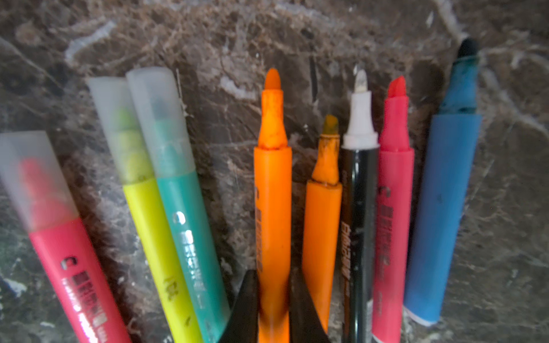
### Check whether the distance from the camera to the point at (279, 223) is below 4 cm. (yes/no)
No

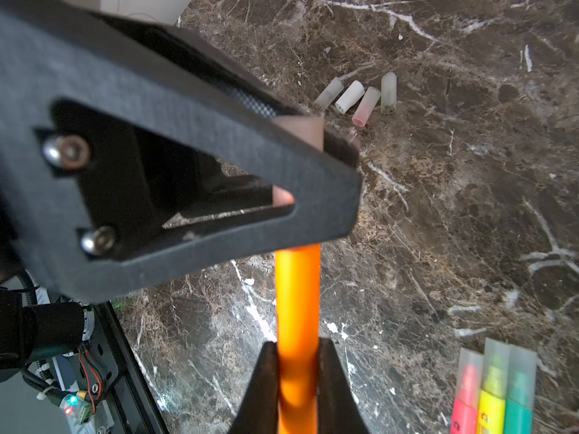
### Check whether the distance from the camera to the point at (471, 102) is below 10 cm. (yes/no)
No

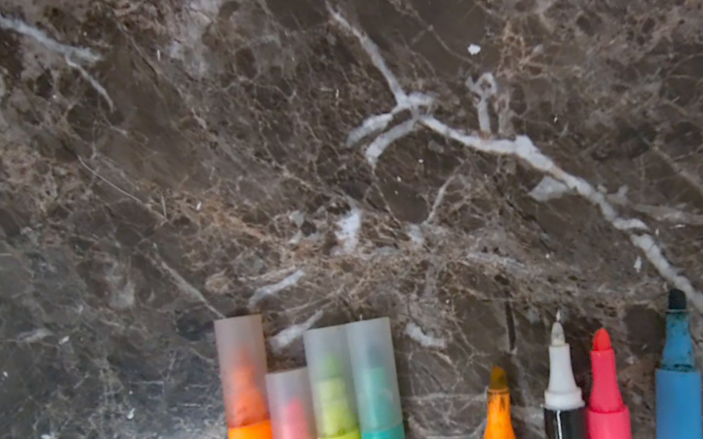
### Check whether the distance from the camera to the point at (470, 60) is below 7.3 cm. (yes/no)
No

